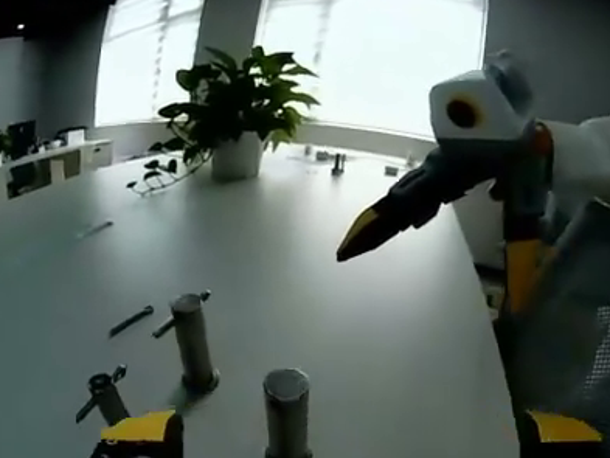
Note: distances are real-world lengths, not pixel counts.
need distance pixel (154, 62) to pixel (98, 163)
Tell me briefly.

Best guess: 4.0ft.

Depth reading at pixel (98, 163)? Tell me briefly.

Approximately 9.1ft.

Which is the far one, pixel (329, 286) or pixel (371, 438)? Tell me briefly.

The farther one is pixel (329, 286).

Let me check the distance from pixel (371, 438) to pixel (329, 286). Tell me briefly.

They're about 0.6ft apart.

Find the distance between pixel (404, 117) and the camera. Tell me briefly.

Approximately 7.2ft.

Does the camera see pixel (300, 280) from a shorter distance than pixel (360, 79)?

Yep

